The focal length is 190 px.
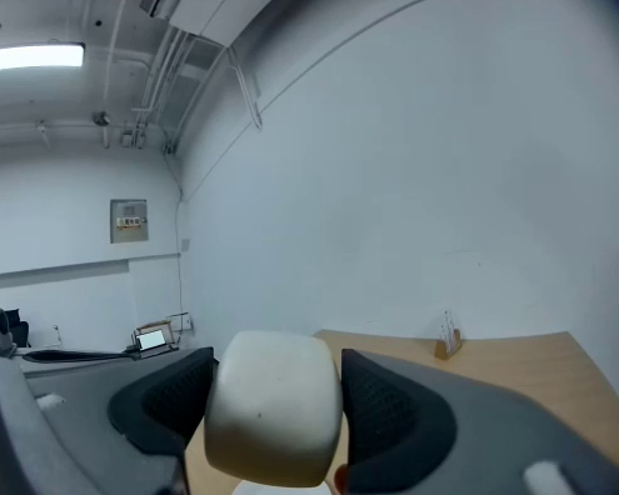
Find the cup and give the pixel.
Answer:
[271, 410]

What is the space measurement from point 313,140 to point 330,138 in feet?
0.314

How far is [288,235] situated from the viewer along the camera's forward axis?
0.953 m

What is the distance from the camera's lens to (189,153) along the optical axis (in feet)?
5.905

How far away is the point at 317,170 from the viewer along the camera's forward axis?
32.68 inches

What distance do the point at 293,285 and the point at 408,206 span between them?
63.0cm

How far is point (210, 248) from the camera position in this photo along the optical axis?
153.2cm

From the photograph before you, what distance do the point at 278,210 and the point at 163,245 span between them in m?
1.693

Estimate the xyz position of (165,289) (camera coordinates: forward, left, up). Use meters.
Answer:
(1.742, 1.621, -0.463)

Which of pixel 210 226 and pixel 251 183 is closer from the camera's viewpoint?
pixel 251 183

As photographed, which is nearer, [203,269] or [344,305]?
[344,305]

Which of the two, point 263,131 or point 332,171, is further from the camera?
point 263,131

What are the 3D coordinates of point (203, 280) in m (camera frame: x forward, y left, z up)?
(1.682, 1.055, -0.325)

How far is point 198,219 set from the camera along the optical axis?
5.530 ft

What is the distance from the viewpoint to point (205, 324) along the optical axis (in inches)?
69.22

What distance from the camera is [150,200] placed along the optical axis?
1720 mm

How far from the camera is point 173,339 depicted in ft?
4.886

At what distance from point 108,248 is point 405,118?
8.389 feet
